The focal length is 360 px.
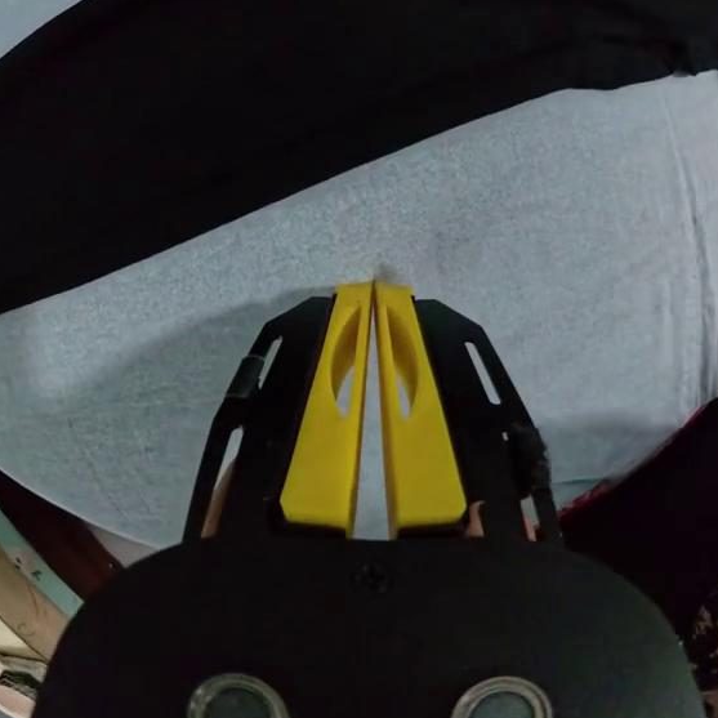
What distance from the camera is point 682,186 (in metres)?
0.239

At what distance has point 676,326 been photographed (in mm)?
284

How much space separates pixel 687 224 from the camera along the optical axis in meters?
0.252

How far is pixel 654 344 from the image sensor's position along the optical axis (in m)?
0.286

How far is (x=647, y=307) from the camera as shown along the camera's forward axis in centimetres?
27.1

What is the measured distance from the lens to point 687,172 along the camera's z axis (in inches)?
9.27

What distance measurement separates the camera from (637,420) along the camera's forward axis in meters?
0.315

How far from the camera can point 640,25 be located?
6.78 inches

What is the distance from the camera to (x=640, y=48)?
18.6 cm
